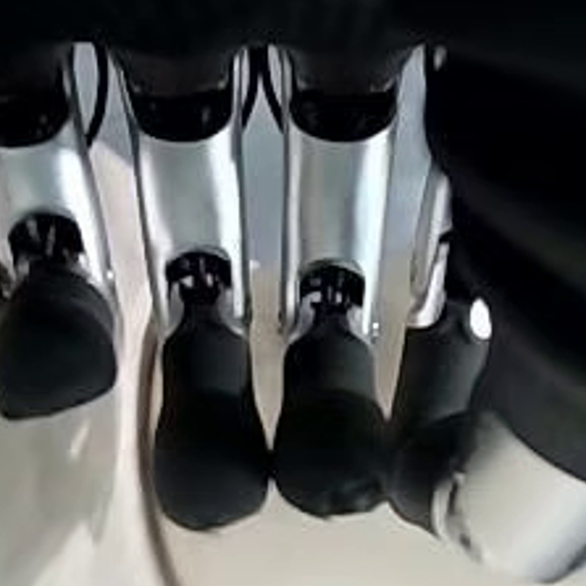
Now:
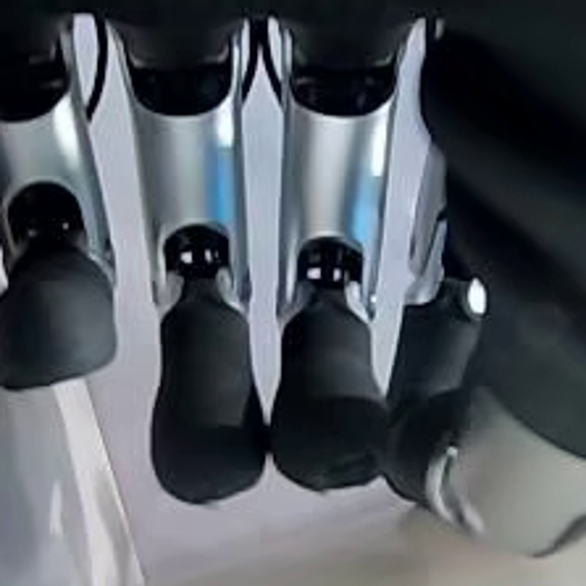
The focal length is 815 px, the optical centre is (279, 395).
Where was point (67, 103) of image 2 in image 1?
on the gripper
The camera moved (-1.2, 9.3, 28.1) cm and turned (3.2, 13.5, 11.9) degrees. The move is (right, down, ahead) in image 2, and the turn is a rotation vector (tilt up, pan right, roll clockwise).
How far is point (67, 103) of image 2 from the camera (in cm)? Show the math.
In image 1: it moves with the camera, so can't triangulate
Depth by eye ≈ 11.6 cm
